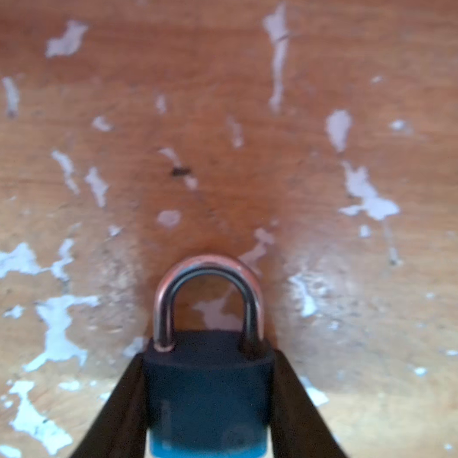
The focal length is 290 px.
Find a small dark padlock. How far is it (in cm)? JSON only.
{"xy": [208, 371], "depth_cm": 7.9}
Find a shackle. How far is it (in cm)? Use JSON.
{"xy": [208, 263], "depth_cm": 8.6}
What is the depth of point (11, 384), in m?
0.102
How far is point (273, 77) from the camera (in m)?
0.074
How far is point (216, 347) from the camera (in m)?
0.086
